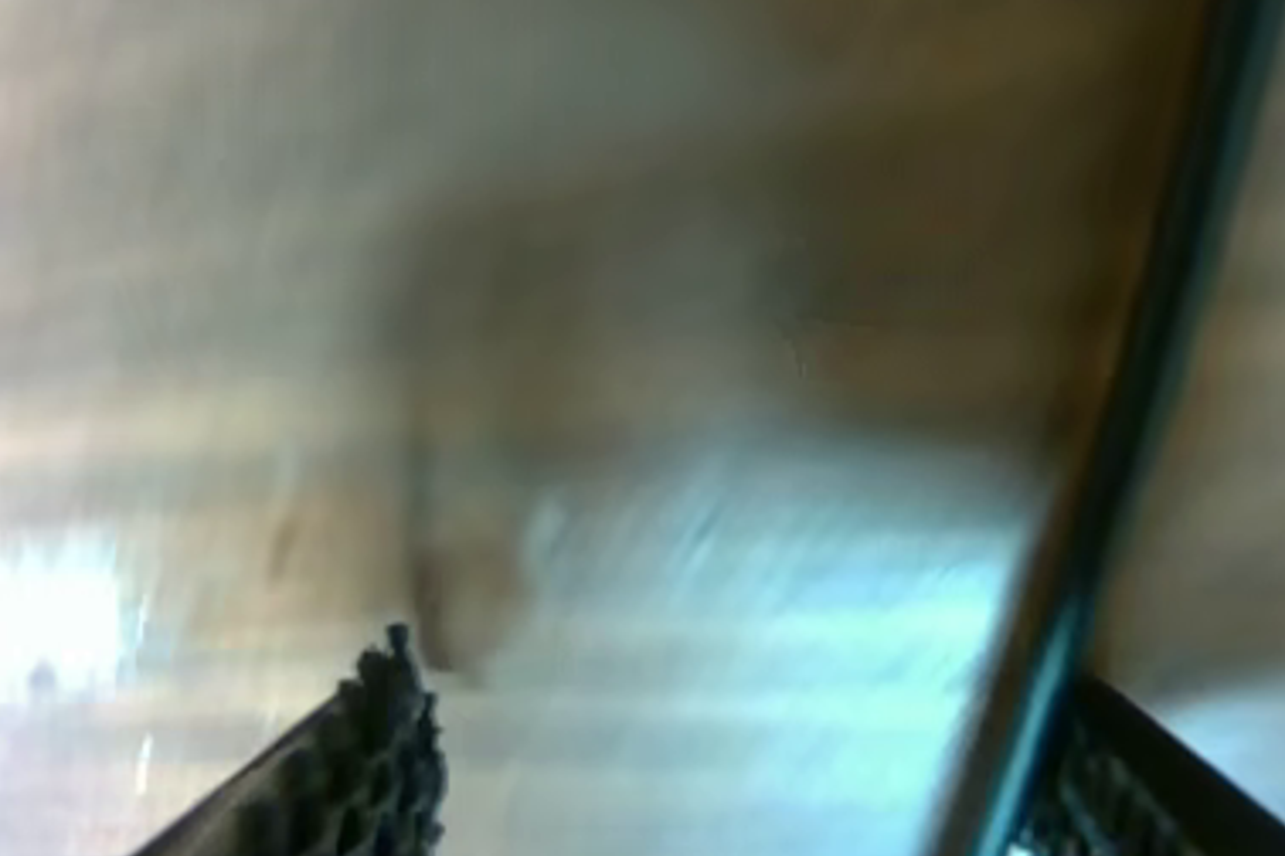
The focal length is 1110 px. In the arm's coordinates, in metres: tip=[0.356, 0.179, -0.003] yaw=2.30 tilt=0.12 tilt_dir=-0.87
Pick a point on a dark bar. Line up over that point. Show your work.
Dark bar: pixel (1007, 782)
Spot straight below the gripper: (763, 693)
Error right in the picture ≈ 0.022 m
Error up in the picture ≈ -0.008 m
Picture right, in the arm's axes = (cos(yaw), sin(yaw)) = (cos(2.30), sin(2.30)) = (-0.666, 0.746)
Picture up, in the arm's axes = (-sin(yaw), cos(yaw)) = (-0.746, -0.666)
Move = error right · picture right + error up · picture up = 0.022 · (-0.666, 0.746) + (-0.008) · (-0.746, -0.666) = (-0.009, 0.022) m
New position = tip + move = (0.356, 0.179) + (-0.009, 0.022) = (0.347, 0.201) m
Distance to move = √((-0.009)² + 0.022²) = 0.024 m
Already lined up (within 0.02 m)? 0.024 ≥ 0.02, so no
